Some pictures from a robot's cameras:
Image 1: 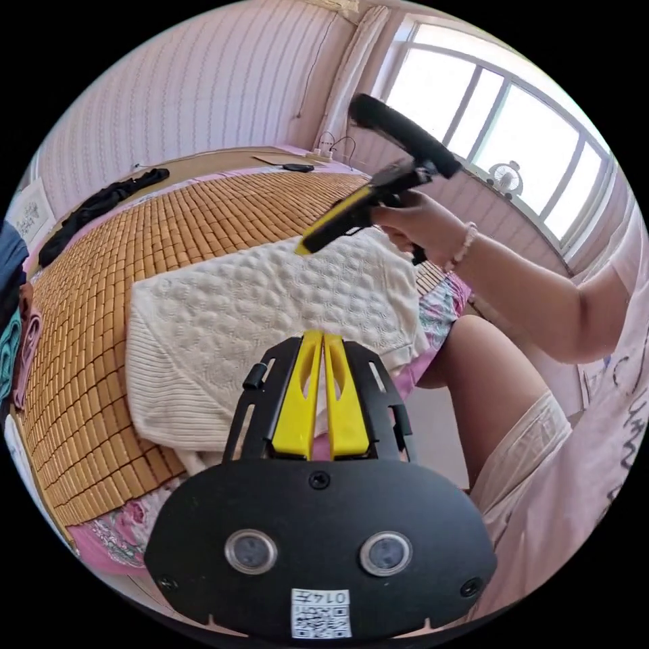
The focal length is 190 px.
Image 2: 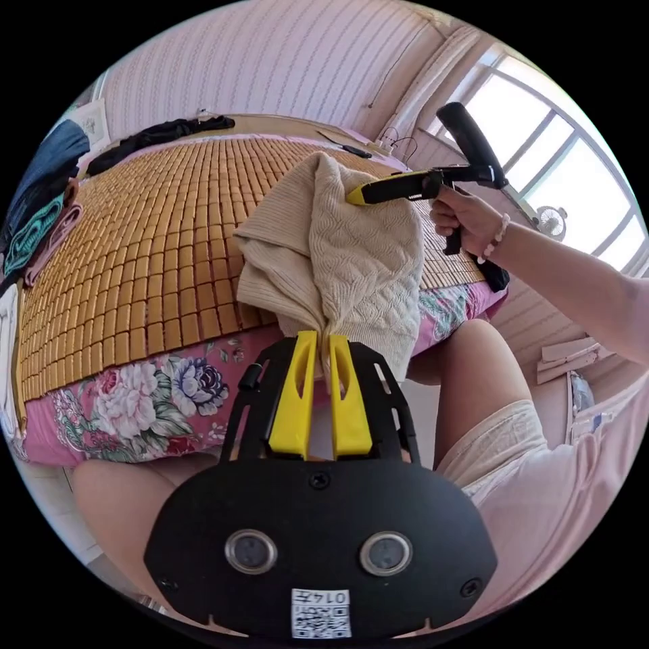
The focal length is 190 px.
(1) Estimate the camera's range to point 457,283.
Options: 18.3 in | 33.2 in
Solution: 18.3 in
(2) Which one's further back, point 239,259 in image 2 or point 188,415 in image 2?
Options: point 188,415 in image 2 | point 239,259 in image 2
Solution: point 239,259 in image 2
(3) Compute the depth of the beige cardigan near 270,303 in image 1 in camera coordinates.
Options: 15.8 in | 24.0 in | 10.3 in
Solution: 10.3 in
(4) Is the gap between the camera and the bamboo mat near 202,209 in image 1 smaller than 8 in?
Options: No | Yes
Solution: No
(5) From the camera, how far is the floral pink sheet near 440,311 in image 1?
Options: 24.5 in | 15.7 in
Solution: 15.7 in
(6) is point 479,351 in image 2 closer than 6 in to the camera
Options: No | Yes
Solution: No
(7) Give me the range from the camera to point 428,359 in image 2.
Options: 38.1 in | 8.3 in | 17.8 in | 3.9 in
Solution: 17.8 in
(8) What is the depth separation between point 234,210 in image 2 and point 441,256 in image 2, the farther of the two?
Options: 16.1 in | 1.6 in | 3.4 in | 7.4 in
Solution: 7.4 in
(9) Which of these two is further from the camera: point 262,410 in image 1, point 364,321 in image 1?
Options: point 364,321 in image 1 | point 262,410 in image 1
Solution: point 364,321 in image 1
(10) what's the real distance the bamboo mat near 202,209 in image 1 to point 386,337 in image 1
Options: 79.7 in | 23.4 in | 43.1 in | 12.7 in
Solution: 23.4 in
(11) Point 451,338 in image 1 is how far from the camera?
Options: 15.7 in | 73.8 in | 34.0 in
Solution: 15.7 in
